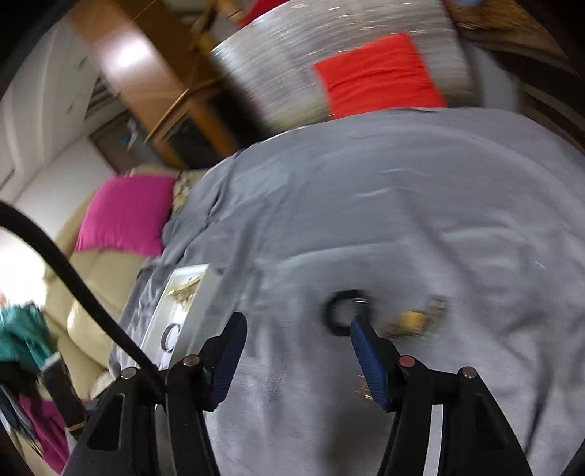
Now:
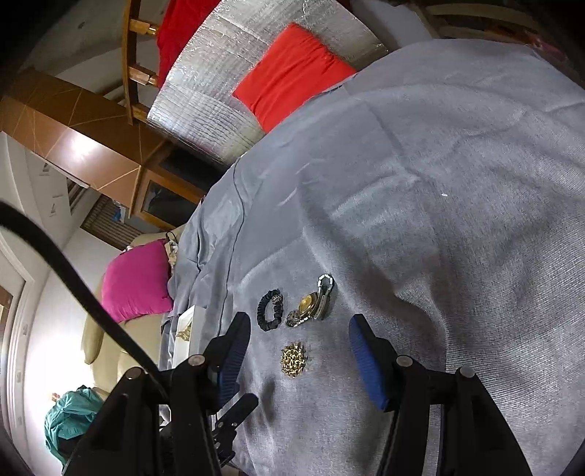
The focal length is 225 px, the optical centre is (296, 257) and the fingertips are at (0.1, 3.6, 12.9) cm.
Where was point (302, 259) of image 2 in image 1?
[398, 266]
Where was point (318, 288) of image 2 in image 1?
[427, 307]
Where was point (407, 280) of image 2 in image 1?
[521, 326]
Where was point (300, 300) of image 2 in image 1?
[398, 312]
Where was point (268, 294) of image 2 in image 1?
[347, 292]
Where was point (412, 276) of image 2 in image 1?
[526, 324]
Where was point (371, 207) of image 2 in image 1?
[487, 247]
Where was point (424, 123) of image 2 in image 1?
[530, 195]
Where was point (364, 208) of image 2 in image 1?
[479, 245]
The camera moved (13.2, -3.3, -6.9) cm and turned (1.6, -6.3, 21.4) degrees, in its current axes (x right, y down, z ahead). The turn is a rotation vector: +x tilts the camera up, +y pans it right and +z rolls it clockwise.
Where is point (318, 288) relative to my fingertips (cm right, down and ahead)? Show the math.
In image 1: (427, 307)
Lens distortion: too large to triangulate
Depth: about 24.1 cm
Right of the camera = (x - centre x) * depth / focal length = (318 - 296) * 24.1 / 225 = 2.4 cm
Down from the camera = (y - centre y) * depth / focal length = (288 - 257) * 24.1 / 225 = 3.3 cm
Offset = (right, down, depth) - fingertips = (2.4, 3.3, 24.1) - (0.1, 3.6, 12.9) = (2.3, -0.3, 11.2) cm
If I closed now, would that point be between the fingertips? no
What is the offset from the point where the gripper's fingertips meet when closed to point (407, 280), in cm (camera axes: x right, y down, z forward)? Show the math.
In image 1: (521, 326)
Lens distortion: too large to triangulate
Depth: about 16.0 cm
Right of the camera: about 8.6 cm
Down from the camera: about 1.8 cm
Offset = (right, down, depth) - fingertips = (8.6, 1.8, 16.0) - (0.1, 3.6, 12.9) = (8.5, -1.8, 3.1) cm
If I closed now, would that point be between the fingertips? no
